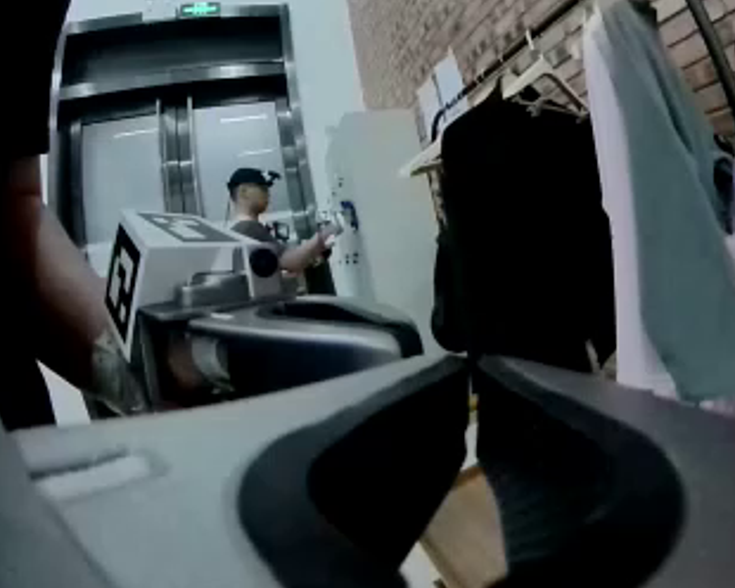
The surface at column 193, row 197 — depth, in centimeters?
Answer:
267.1 centimeters.
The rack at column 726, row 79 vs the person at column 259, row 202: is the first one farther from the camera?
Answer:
Nope.
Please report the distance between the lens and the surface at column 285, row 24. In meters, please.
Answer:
2.457 meters.
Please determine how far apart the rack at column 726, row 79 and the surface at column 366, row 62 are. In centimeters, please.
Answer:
265.4 centimeters.
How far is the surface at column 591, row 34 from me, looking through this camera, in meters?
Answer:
0.323 meters.
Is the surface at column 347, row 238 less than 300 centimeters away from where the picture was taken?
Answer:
Yep.
